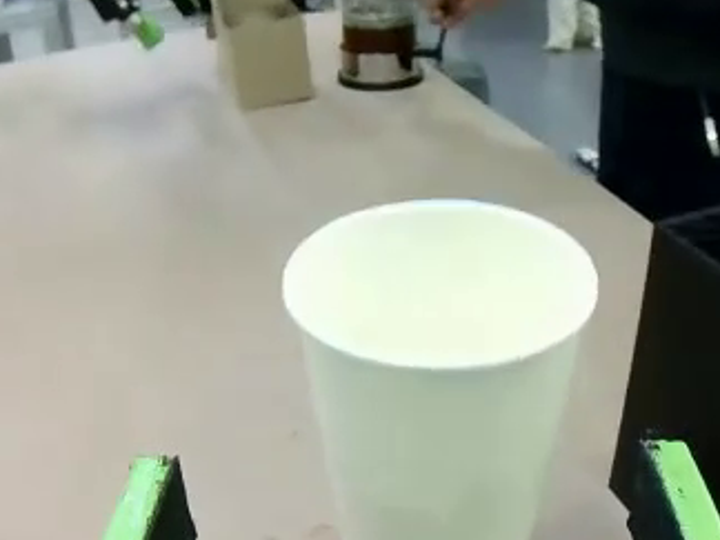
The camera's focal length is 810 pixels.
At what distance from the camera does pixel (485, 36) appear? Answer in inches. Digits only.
176.4
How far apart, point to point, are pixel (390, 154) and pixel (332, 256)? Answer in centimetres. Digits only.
47.7
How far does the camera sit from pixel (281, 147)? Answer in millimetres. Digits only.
743
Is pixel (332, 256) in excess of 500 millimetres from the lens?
no
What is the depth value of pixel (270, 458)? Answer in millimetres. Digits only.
396
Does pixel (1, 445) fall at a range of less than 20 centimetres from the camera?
no
